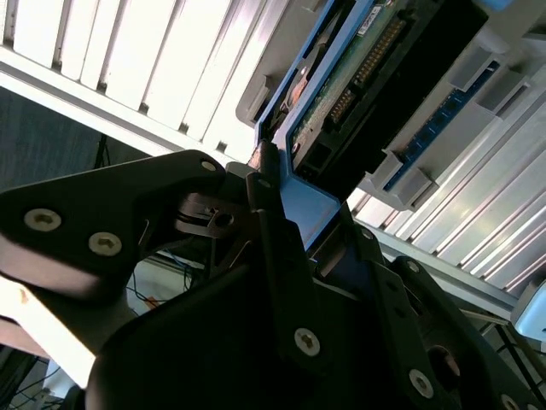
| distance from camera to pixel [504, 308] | 442 mm. |
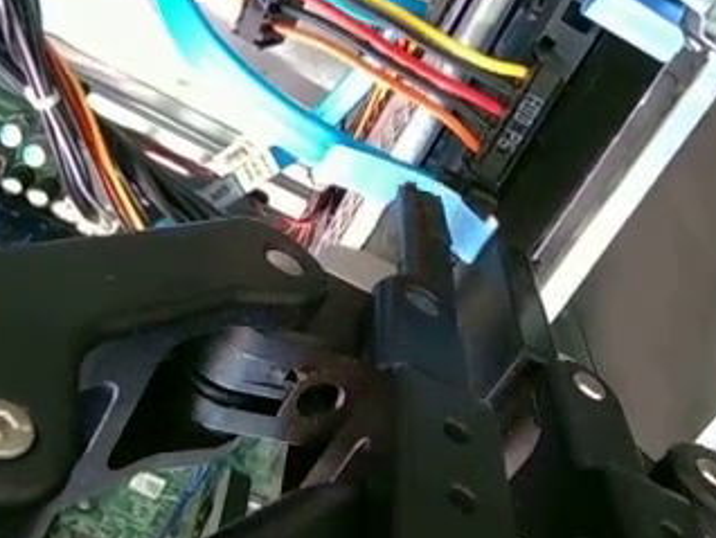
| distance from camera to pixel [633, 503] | 94 mm. |
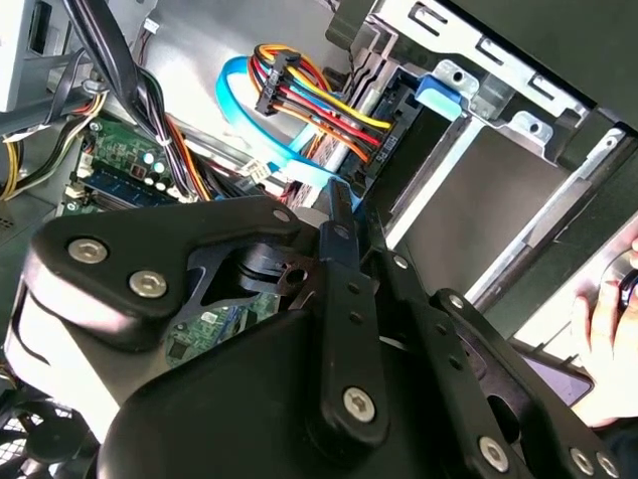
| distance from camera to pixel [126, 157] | 298 mm. |
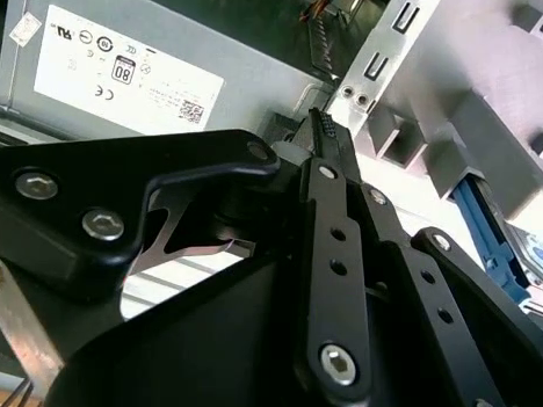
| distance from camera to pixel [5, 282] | 76 mm. |
